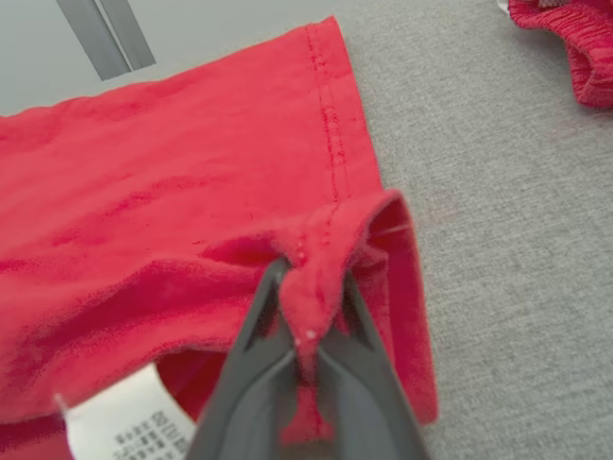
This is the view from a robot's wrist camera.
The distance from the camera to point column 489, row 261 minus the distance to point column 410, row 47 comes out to -109 mm.
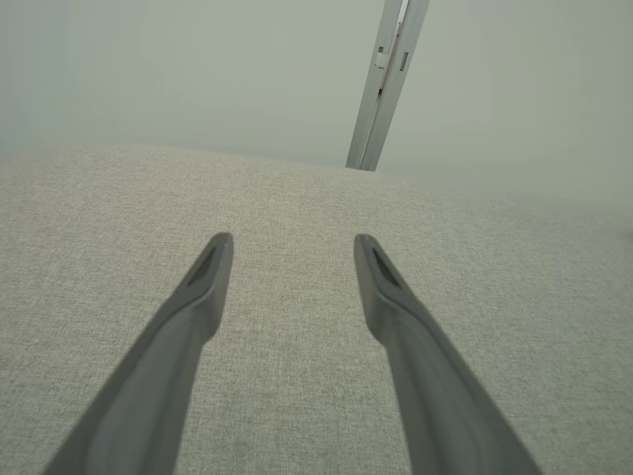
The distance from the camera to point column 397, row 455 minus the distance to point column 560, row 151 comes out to -613 mm.
